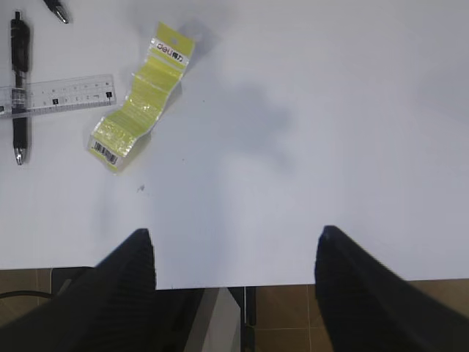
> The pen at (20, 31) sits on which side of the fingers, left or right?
left
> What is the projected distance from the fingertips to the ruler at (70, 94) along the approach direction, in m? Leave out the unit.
0.250
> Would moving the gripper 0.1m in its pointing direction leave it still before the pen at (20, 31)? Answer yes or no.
Yes
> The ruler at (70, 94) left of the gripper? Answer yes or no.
Yes
